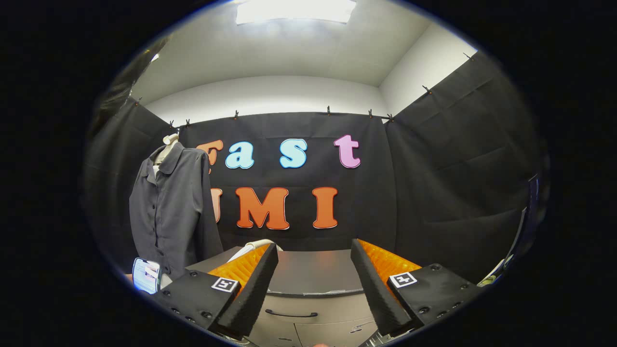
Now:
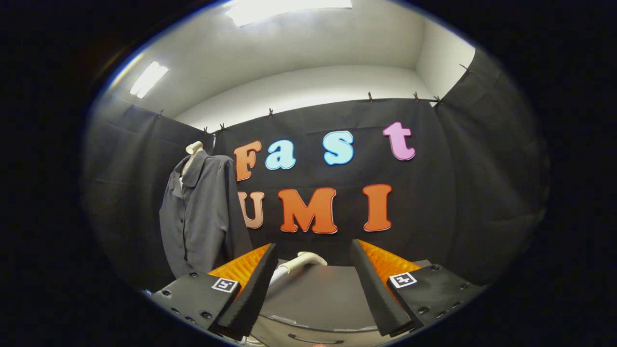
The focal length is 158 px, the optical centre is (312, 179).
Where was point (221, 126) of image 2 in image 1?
[187, 122]
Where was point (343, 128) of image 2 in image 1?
[299, 137]
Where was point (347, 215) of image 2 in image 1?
[298, 213]
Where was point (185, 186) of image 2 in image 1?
[161, 173]
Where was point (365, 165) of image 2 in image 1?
[315, 170]
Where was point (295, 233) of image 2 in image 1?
[250, 229]
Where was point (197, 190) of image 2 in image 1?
[173, 177]
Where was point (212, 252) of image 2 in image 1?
[186, 235]
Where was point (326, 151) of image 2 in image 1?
[282, 155]
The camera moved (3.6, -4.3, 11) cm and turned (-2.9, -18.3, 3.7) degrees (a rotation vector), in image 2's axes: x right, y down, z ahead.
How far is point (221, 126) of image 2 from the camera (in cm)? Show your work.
In image 1: (187, 122)
Lens distortion: too large to triangulate
Estimated depth ≈ 142.5 cm
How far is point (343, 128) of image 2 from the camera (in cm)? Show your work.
In image 1: (299, 137)
Lens distortion: too large to triangulate
Estimated depth ≈ 101.4 cm
